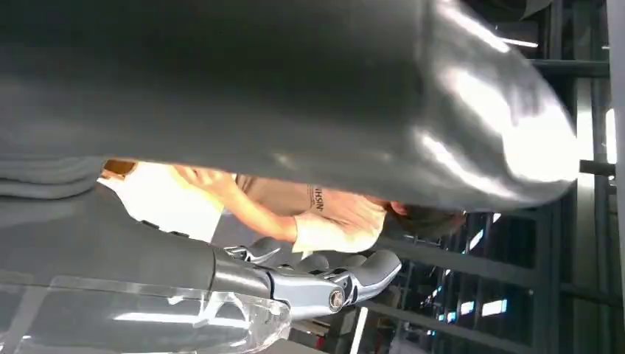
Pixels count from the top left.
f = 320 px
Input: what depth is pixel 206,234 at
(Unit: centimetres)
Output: About 65cm from the camera.
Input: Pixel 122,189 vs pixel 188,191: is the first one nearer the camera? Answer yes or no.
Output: yes
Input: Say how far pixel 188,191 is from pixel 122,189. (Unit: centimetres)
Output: ~13cm
